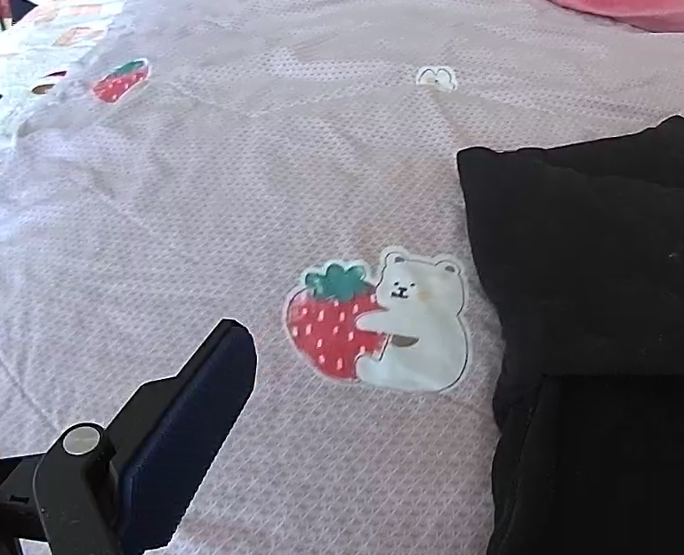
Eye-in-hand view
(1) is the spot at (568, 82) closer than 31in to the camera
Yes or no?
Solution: yes
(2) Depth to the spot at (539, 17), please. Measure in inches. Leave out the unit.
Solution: 18.3
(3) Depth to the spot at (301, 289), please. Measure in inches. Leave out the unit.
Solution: 11.2
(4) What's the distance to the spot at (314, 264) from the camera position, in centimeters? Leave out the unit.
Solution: 29.3
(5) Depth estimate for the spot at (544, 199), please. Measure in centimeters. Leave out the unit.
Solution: 27.6
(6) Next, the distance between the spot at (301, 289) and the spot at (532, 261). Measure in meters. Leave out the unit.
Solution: 0.118
